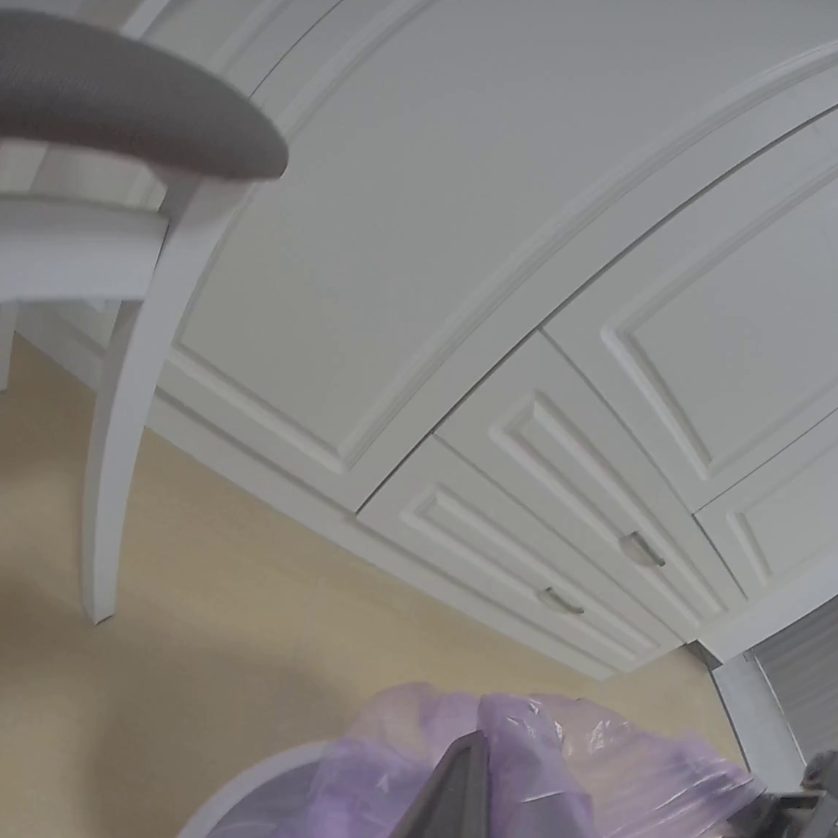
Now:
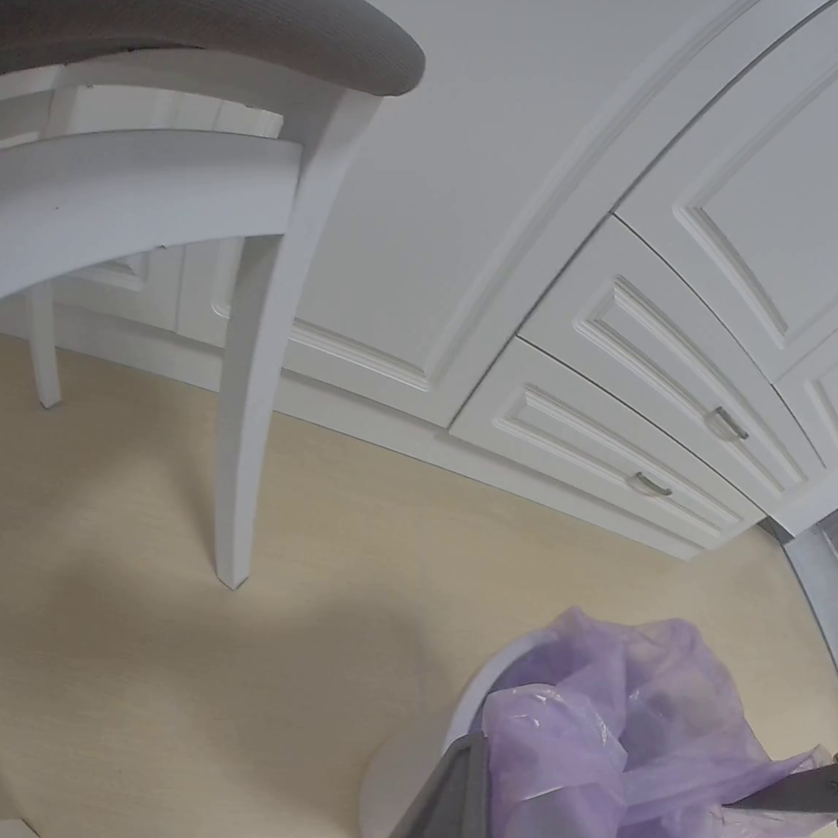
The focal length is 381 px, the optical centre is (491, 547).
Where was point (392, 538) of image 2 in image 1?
[273, 613]
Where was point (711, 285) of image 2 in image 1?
[633, 410]
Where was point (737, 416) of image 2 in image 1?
[654, 543]
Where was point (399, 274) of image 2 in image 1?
[328, 353]
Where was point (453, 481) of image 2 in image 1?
[357, 567]
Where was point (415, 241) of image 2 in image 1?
[347, 325]
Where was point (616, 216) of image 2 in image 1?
[543, 331]
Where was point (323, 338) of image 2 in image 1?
[249, 400]
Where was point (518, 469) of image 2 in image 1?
[425, 567]
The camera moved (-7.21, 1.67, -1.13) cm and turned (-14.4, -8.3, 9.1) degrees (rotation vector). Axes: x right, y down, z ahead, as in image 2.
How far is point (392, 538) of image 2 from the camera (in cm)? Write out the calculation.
In image 1: (273, 613)
Lens distortion: too large to triangulate
Estimated depth ≈ 51.0 cm
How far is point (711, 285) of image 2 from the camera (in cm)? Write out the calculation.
In image 1: (633, 410)
Lens distortion: too large to triangulate
Estimated depth ≈ 38.2 cm
